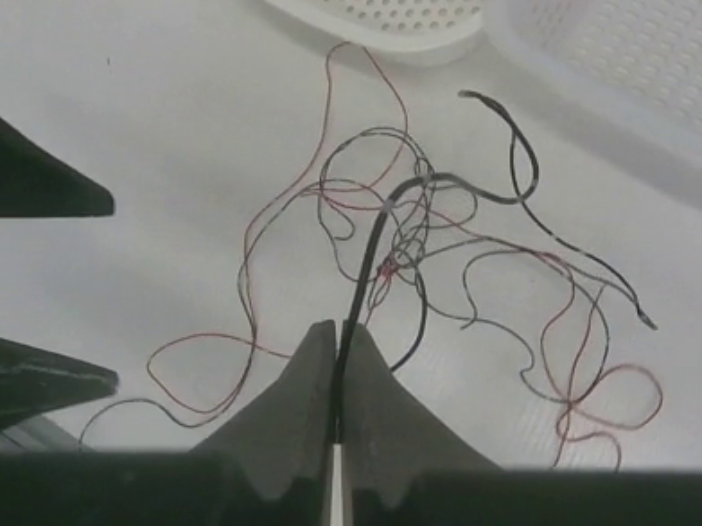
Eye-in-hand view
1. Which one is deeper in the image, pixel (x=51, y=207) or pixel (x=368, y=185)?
Pixel (x=368, y=185)
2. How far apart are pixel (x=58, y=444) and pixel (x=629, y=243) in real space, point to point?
About 44.0 cm
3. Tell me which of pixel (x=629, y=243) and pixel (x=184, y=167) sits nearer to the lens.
Pixel (x=629, y=243)
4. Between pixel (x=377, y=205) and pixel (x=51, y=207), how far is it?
About 25.2 cm
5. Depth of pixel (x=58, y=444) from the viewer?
About 52.7 cm
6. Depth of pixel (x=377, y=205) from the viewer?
About 51.1 cm
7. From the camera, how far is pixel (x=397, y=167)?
About 51.3 cm
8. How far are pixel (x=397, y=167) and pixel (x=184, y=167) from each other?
About 16.8 cm
